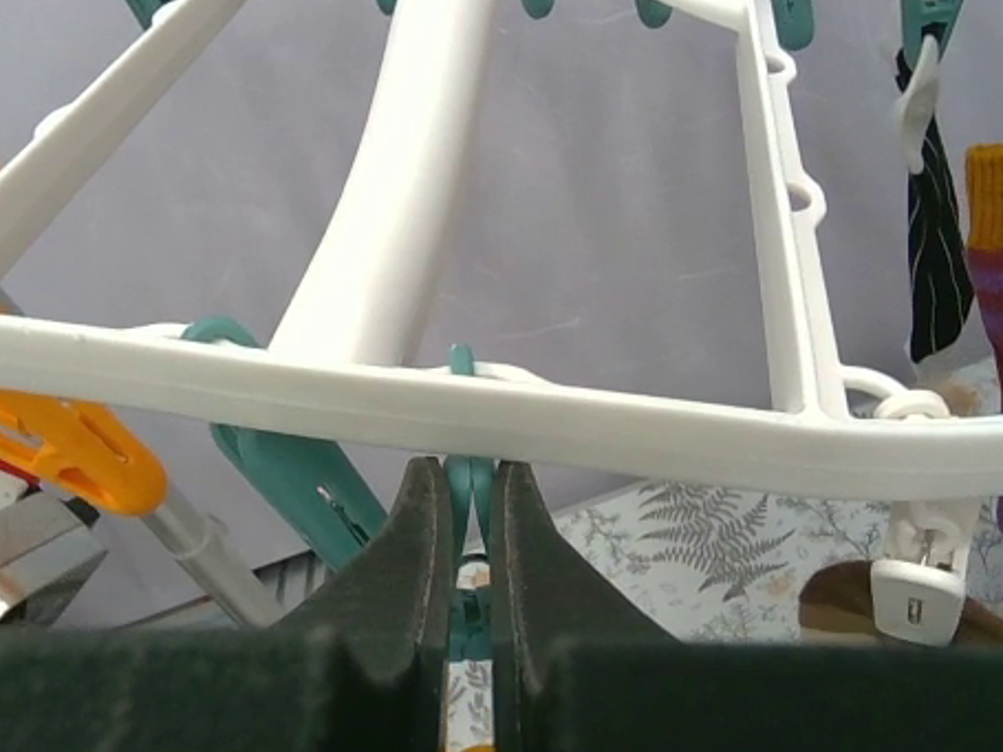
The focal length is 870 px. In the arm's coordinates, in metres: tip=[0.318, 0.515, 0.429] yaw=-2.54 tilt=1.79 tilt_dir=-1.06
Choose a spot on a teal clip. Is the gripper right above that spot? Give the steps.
Teal clip: at (468, 479)
Going straight down, the gripper lands at: (477, 480)
Gap right in the image ≈ 0.006 m
Gap up in the image ≈ -0.015 m
Image right, in the arm's axes = (cos(yaw), sin(yaw)) = (cos(-2.54), sin(-2.54)) = (-0.824, -0.566)
Image up, in the arm's axes = (-sin(yaw), cos(yaw)) = (0.566, -0.824)
Move = gap right · image right + gap up · image up = 0.006 · (-0.824, -0.566) + (-0.015) · (0.566, -0.824) = (-0.013, 0.009) m
Goal = tip + move = (0.318, 0.515) + (-0.013, 0.009) = (0.305, 0.524) m
Length of the move = √((-0.013)² + 0.009²) = 0.016 m
Lined up (within 0.02 m)? 0.016 < 0.02, so yes
